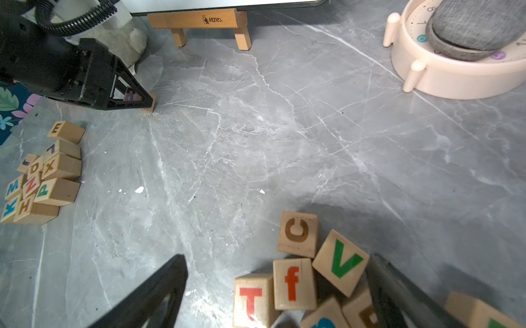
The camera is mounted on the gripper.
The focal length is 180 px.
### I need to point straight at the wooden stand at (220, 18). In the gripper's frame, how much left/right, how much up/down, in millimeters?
75 mm left; 140 mm up

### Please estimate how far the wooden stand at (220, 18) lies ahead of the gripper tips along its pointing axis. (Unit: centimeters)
about 25.7 cm

